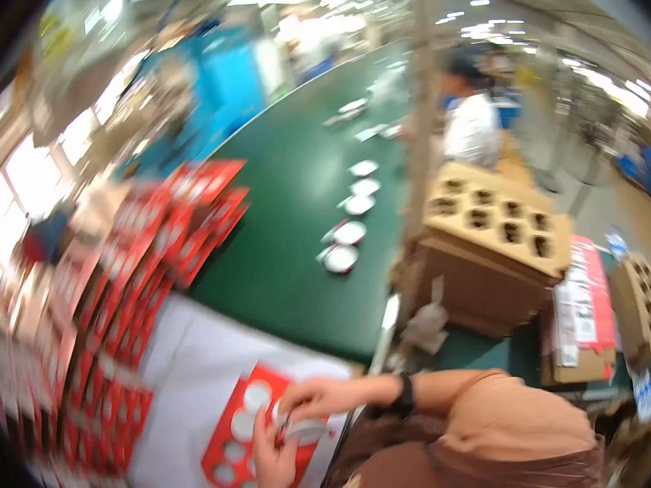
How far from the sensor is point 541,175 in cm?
168.7

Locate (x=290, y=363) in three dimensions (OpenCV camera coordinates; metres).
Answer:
(-0.088, 0.287, 0.549)

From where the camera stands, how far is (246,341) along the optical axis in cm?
61.0

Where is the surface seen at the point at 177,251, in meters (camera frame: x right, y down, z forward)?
(-0.470, 0.022, 0.693)

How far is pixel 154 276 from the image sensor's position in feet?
2.147

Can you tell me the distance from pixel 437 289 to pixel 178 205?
0.780 metres

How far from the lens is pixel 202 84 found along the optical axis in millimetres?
2111

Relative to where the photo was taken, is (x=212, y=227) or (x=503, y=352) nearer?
(x=503, y=352)

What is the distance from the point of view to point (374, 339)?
56.9 cm

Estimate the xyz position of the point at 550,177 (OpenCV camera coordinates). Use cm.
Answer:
(214.7, -67.5, 160.9)

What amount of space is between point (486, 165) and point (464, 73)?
0.405 meters

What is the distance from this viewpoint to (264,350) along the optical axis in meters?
0.588

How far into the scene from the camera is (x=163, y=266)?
0.670 meters

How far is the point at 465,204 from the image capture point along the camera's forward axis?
48.1 cm

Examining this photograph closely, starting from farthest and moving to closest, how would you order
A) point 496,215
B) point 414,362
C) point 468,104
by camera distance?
point 468,104 → point 414,362 → point 496,215

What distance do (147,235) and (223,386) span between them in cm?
49.2

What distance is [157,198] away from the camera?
0.661 metres

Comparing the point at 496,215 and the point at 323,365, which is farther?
the point at 323,365

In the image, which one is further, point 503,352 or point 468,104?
point 468,104

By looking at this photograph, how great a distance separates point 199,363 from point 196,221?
44.7cm

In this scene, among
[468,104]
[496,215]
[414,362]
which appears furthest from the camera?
[468,104]

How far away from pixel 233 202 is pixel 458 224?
0.732 meters

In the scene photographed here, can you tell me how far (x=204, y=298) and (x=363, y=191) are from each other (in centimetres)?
65.8
